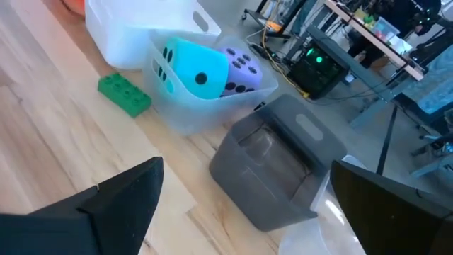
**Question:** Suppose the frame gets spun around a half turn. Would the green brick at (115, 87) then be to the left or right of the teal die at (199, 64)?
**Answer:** right

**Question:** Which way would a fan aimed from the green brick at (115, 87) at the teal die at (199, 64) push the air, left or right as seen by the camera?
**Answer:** right

